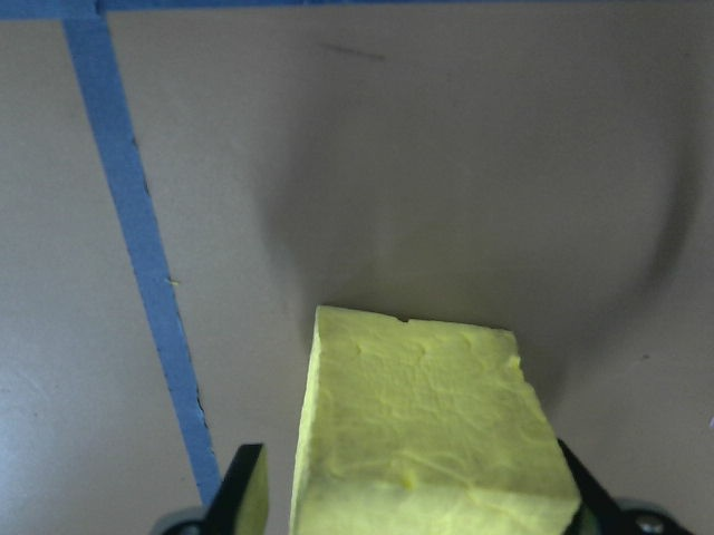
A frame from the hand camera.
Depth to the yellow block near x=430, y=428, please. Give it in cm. approx. 12.0 cm
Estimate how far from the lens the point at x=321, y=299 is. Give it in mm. approx. 155 mm
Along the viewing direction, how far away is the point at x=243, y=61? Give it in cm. approx. 11.9 cm
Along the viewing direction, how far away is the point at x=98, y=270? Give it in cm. approx. 14.9 cm
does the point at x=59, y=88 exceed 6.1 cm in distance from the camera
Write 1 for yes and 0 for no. 1
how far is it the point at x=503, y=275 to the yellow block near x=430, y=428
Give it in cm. approx. 5.3 cm
